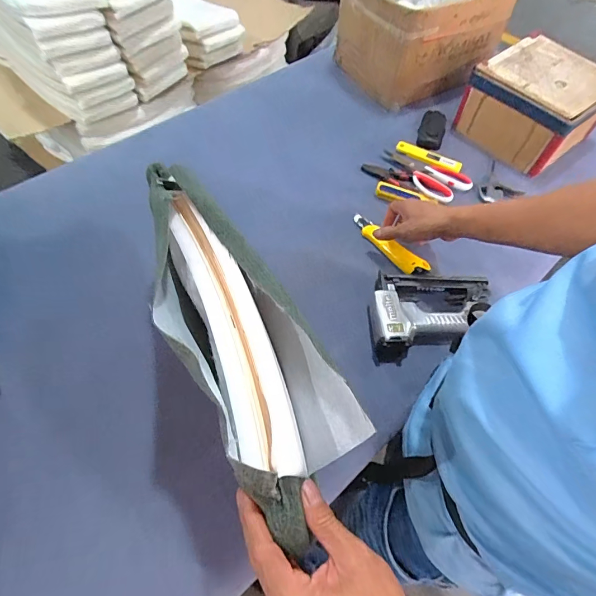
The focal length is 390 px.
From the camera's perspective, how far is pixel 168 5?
44.17 inches

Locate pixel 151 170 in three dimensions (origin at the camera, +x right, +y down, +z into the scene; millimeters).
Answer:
(-178, -155, 472)

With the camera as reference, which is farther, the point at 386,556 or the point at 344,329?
the point at 344,329

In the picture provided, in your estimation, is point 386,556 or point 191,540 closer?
point 191,540

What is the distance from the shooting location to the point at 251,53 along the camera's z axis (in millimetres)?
1475

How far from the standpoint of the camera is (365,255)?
2.187 feet

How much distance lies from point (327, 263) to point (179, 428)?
35.9 cm

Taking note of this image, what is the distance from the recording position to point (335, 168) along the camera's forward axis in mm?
769

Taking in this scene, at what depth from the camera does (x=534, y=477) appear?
26.3 centimetres

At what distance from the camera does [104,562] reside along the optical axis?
1.387 feet

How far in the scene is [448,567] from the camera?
395 mm

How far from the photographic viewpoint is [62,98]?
1.207 meters

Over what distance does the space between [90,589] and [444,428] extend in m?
0.405

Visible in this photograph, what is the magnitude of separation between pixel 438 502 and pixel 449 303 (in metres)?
0.309

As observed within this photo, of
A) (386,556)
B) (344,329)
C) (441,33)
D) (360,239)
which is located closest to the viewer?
(386,556)

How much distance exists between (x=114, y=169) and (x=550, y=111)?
82.5 cm

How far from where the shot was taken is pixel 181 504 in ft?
1.491

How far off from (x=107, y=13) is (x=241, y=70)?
497 mm

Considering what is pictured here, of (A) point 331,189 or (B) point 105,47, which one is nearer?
(A) point 331,189

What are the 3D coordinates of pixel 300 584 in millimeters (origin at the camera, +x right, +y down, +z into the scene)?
(2, 187, 255)

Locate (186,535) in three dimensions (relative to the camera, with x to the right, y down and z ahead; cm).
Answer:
(-12.6, 26.9, 44.1)

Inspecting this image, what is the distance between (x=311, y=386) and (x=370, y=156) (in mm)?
590

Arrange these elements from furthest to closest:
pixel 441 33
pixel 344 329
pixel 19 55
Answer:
1. pixel 19 55
2. pixel 441 33
3. pixel 344 329
